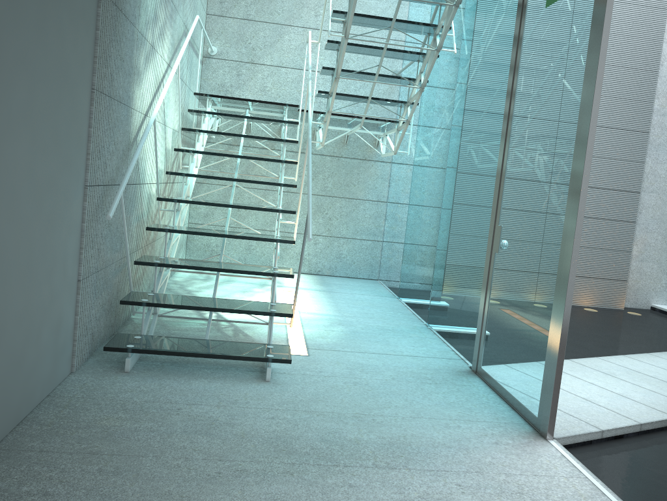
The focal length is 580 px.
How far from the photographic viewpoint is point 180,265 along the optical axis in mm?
3011

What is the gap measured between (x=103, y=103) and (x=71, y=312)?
91cm

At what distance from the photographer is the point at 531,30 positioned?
2.84 meters

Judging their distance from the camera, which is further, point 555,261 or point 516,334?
point 516,334

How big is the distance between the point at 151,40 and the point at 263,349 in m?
1.92

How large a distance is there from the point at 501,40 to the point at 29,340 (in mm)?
2741

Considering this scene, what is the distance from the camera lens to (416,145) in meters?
4.90

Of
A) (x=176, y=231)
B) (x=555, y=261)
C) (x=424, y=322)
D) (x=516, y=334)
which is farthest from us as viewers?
(x=424, y=322)

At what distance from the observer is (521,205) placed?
9.05 feet

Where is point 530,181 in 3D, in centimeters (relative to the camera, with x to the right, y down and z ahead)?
(92, -23, 269)

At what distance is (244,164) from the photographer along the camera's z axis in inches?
225

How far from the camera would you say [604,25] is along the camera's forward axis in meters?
2.18

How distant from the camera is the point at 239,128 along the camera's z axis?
5.68 metres

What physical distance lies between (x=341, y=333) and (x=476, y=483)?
1808 mm

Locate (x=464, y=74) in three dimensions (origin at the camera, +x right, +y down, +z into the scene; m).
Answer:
(0.86, -1.03, 3.82)

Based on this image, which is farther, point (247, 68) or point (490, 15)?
point (247, 68)

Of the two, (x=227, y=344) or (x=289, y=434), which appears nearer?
(x=289, y=434)

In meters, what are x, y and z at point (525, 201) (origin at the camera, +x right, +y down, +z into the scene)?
(0.90, -0.14, 2.71)

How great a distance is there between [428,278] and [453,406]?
1.65 meters

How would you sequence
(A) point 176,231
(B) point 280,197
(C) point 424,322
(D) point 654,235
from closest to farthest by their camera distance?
1. (A) point 176,231
2. (B) point 280,197
3. (C) point 424,322
4. (D) point 654,235

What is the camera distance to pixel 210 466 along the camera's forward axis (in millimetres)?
1824

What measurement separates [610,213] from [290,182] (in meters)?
3.34

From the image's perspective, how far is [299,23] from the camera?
5.65 m
